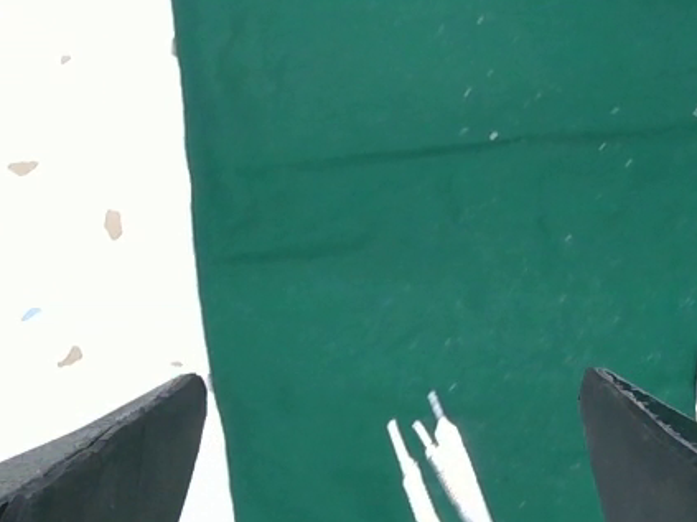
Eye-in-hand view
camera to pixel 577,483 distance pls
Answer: 37.5 cm
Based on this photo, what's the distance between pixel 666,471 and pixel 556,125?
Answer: 31.8 cm
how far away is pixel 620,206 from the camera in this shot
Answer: 37.7 cm
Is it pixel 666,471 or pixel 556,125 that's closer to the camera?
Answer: pixel 666,471
